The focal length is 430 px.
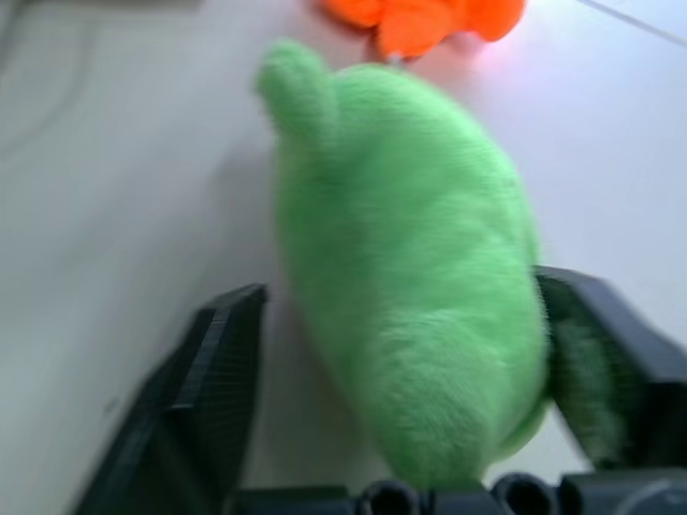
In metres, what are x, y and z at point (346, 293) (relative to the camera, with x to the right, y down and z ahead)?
(0.002, 0.007, 0.085)

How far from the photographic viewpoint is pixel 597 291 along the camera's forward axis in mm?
78

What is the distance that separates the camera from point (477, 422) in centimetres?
6.4

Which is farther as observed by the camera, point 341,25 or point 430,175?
point 341,25

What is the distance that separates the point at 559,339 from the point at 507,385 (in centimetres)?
1.8

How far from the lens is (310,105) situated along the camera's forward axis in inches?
3.41

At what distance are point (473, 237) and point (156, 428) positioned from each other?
0.06 meters

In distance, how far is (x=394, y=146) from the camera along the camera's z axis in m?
0.09

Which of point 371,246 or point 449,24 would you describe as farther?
point 449,24

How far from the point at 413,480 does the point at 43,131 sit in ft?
0.45

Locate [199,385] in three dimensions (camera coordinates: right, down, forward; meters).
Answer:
(-0.022, 0.020, 0.066)

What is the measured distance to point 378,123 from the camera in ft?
0.30

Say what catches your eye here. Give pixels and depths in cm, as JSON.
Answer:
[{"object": "green plush toy", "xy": [413, 323], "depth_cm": 7.1}]

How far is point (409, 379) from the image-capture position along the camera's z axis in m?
0.06

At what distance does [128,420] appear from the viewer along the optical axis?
0.205 feet

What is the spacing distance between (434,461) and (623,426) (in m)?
0.03

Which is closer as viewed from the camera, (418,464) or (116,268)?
(418,464)

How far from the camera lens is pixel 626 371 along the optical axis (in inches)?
2.53
